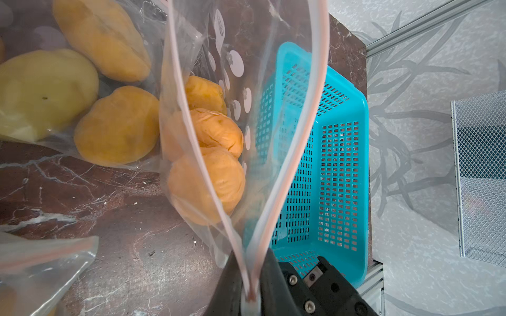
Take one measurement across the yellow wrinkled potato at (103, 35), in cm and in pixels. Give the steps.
Physical size: about 5.8 cm
Opposite edges: (79, 51), (130, 20)
Size in pixels = sqrt((130 - 79)^2 + (51 - 20)^2) = 60 px
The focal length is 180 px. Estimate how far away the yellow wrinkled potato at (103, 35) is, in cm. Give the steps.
Depth = focal length * physical size / size in pixels = 180 * 5.8 / 60 = 17.4 cm
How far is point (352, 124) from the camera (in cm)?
39.0
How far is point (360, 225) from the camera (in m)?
0.35
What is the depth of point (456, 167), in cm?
41.1
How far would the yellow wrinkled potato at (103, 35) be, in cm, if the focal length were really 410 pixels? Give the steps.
Depth = focal length * physical size / size in pixels = 410 * 5.8 / 60 = 39.6 cm
